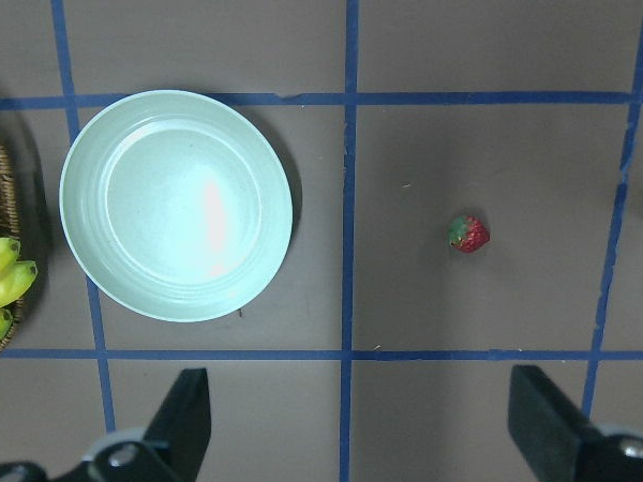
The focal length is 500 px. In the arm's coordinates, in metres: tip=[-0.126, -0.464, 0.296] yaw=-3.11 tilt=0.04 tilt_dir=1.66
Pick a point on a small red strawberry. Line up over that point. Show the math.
Small red strawberry: pixel (469, 235)
Spot straight below the gripper: (342, 216)
Error right in the image ≈ 0.107 m
Error up in the image ≈ -0.013 m
Image right, in the arm's axes = (cos(yaw), sin(yaw)) = (cos(-3.11), sin(-3.11)) = (-1.000, -0.032)
Image up, in the arm's axes = (-sin(yaw), cos(yaw)) = (0.032, -1.000)
Move = error right × image right + error up × image up = 0.107 × (-1.000, -0.032) + (-0.013) × (0.032, -1.000) = (-0.107, 0.010) m
Goal = tip + move = (-0.126, -0.464) + (-0.107, 0.010) = (-0.233, -0.454) m
Length of the move = √((-0.107)² + 0.010²) = 0.107 m
Lined up before moving (within 0.02 m)? 0.107 ≥ 0.02, so no
